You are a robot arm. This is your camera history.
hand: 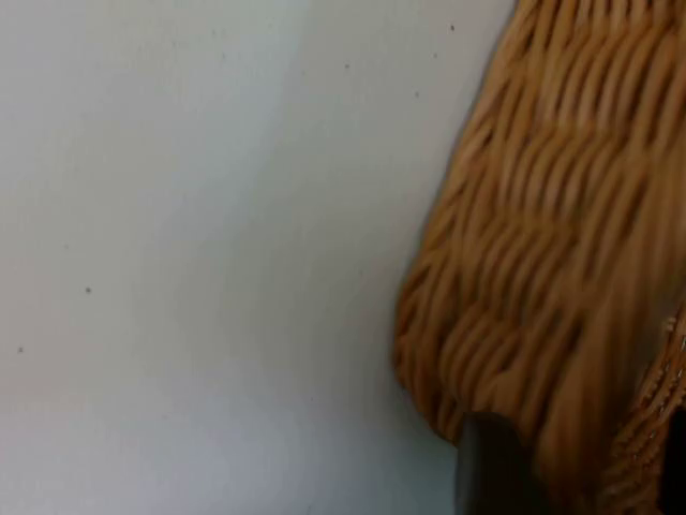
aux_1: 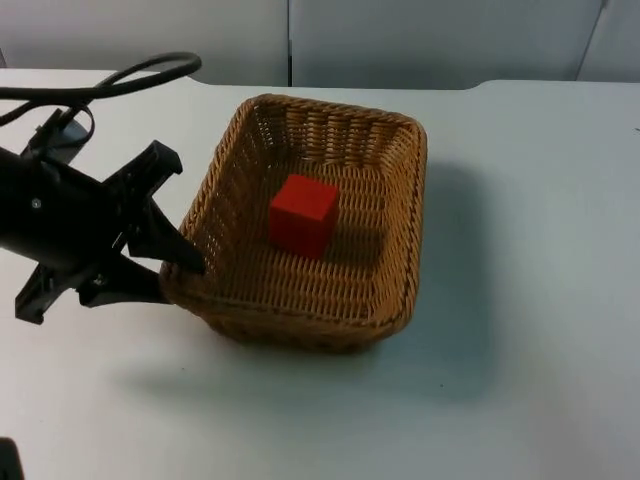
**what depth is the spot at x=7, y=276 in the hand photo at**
Approx. 10.1 cm

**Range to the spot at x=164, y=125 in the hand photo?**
Approx. 11.3 cm

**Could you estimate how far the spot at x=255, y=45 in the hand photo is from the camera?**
Approx. 12.1 cm

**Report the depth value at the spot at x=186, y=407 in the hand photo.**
Approx. 13.0 cm

